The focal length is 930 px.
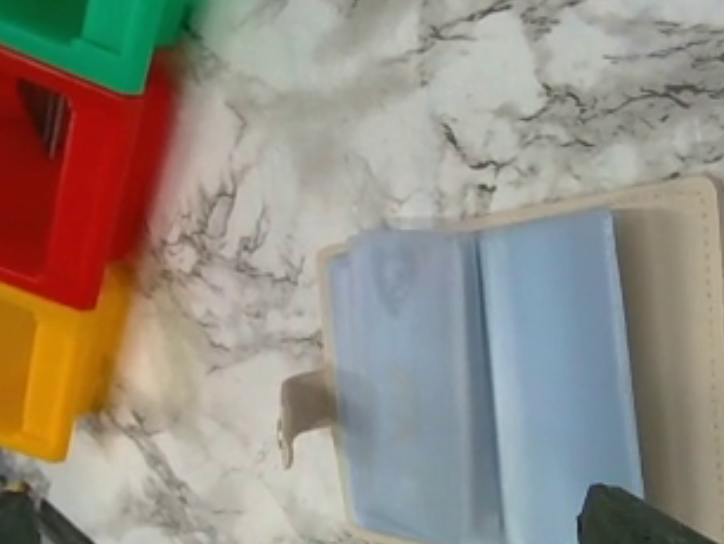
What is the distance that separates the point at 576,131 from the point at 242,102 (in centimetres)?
17.0

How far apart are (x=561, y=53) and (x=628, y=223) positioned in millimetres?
47

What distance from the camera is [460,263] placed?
0.864ft

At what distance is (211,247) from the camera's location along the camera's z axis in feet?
1.330

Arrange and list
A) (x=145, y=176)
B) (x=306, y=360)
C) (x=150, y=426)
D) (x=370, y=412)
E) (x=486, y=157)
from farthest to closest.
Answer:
1. (x=150, y=426)
2. (x=145, y=176)
3. (x=306, y=360)
4. (x=370, y=412)
5. (x=486, y=157)

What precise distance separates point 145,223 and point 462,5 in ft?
0.775

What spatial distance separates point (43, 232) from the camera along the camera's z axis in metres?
0.465

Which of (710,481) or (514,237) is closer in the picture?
(710,481)

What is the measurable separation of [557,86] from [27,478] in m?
0.566

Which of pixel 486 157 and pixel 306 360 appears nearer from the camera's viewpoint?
pixel 486 157

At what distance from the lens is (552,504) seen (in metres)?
0.241

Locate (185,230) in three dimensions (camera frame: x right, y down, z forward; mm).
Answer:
(-80, -18, 423)

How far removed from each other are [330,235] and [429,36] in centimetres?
8.1

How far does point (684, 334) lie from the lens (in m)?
0.217

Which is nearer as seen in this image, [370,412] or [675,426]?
[675,426]

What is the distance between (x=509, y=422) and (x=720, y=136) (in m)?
0.093

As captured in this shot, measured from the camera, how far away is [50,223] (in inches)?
18.58

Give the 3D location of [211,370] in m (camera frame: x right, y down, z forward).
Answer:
(-0.068, 0.045, 0.416)

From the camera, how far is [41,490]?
654 mm

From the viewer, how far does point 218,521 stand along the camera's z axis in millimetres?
423

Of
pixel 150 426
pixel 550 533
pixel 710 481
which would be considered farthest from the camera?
pixel 150 426

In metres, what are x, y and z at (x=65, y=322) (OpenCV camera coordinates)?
(-0.148, 0.026, 0.461)

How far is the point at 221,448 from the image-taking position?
1.359 feet
